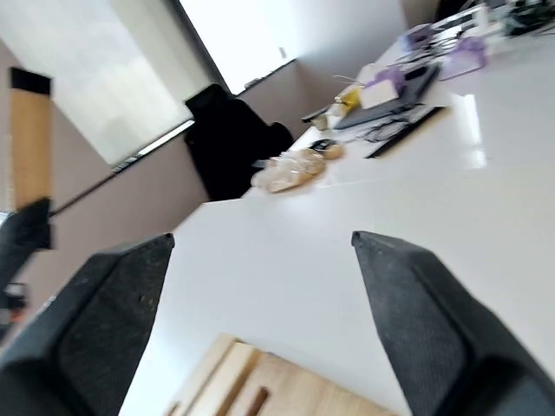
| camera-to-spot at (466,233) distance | 30.2 cm |
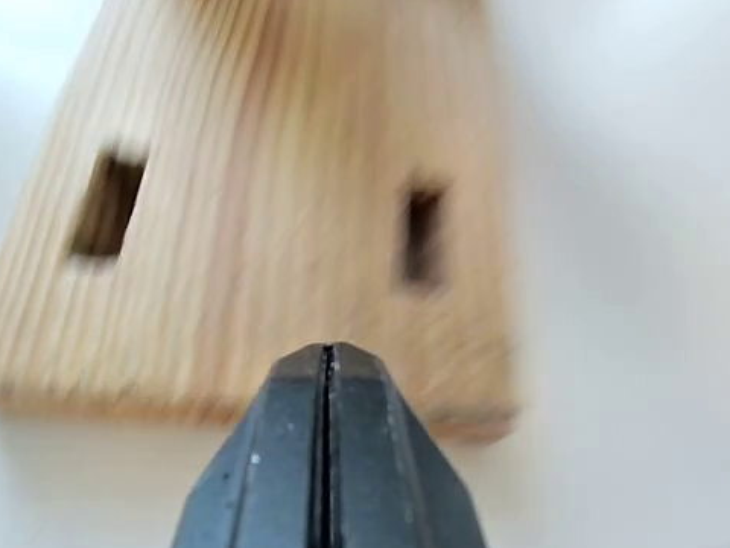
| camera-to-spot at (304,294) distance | 11.3 cm |
